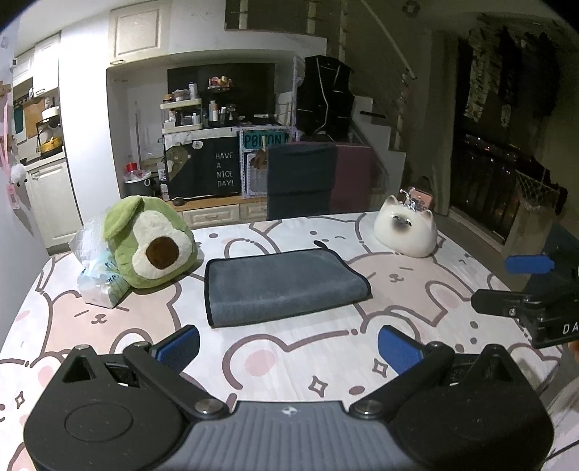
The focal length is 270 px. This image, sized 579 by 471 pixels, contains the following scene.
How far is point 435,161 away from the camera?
2689 mm

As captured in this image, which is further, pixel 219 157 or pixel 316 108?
pixel 219 157

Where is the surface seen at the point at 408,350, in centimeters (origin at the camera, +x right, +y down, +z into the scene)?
(5.3, 3.8, 10.7)

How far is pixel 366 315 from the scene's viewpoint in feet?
1.550

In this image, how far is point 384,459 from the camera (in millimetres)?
41

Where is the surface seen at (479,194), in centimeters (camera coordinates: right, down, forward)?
(208.3, -76.3, 234.0)

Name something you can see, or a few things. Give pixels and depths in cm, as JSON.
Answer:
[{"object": "cat figurine", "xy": [405, 232], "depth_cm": 61.4}, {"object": "towel", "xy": [282, 286], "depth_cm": 51.0}, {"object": "avocado plush", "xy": [152, 243], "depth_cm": 47.7}]

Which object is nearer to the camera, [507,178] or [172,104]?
[172,104]

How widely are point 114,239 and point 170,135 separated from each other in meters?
1.777

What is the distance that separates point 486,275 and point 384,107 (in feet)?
6.881

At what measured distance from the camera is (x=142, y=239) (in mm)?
466

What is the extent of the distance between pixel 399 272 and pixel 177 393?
0.589 metres

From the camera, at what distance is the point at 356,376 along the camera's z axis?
36.7 cm

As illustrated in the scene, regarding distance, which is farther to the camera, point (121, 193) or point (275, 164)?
point (121, 193)

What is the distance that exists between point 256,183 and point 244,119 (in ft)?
2.099

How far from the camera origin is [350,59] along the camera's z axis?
1.737 m

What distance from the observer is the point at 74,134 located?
141.0 centimetres

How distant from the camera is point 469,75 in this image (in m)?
1.864
